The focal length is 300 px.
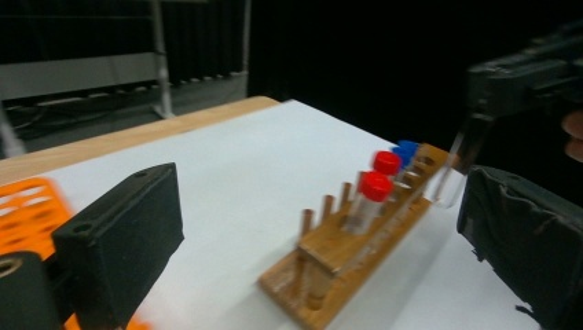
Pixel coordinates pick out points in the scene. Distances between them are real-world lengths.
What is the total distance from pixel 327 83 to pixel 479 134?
1.126 meters

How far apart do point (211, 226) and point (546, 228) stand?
0.996ft

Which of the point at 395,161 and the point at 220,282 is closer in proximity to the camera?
the point at 395,161

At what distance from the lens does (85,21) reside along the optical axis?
5.186ft

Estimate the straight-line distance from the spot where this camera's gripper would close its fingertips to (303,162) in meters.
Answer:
0.344

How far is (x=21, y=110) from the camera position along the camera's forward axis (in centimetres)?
165.5

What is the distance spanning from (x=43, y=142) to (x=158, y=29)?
0.805 meters

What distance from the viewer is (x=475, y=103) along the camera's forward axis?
0.183 meters

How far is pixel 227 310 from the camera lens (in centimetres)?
24.9

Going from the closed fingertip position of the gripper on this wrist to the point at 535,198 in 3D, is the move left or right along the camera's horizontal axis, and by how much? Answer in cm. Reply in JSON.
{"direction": "right", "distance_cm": 4.3}

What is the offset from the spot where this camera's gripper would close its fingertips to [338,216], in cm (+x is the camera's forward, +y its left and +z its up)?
(12.2, -2.8, -3.4)

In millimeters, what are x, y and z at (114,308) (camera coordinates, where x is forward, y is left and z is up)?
(63, 38, -31)

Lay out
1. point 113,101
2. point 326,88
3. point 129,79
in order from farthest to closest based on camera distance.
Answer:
point 113,101, point 129,79, point 326,88

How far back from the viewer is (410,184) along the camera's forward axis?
294 millimetres

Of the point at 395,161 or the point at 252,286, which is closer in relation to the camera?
the point at 395,161

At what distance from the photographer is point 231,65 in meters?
2.556

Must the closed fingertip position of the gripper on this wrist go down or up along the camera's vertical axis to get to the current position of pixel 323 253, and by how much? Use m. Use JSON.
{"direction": "down", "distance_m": 0.053}

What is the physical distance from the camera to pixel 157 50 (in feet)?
5.286

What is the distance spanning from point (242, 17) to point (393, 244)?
2.509m

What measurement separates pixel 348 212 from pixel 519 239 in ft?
0.523

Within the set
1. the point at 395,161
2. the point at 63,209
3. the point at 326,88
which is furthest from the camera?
the point at 326,88

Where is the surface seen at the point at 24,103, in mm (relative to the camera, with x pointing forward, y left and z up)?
(1665, 1500, 345)

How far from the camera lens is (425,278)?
0.989ft

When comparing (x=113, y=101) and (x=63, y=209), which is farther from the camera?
(x=113, y=101)

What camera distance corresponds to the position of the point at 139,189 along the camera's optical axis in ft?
0.241

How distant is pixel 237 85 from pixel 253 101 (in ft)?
6.134

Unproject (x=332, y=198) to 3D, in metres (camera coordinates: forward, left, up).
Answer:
(0.274, -0.038, -0.031)
